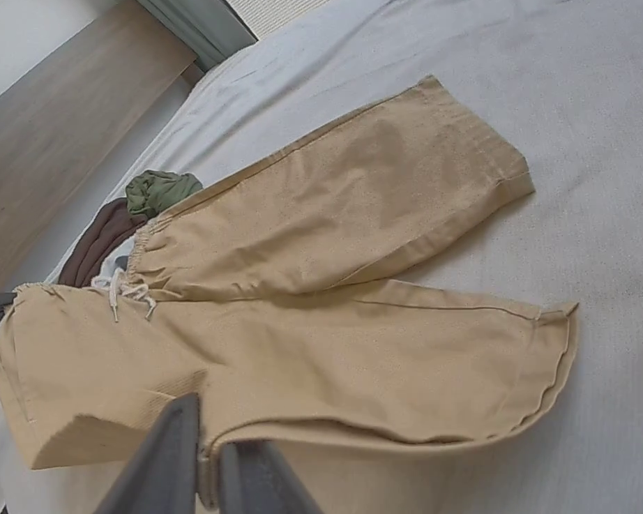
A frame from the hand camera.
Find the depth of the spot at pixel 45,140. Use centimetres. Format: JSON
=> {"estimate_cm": 84.4}
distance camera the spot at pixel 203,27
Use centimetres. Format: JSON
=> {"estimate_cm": 116.9}
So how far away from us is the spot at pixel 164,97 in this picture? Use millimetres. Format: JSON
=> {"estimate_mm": 1252}
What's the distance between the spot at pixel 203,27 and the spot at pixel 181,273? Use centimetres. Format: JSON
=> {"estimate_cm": 121.8}
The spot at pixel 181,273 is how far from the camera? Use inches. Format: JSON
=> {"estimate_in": 15.4}
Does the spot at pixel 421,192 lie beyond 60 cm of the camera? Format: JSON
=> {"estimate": false}
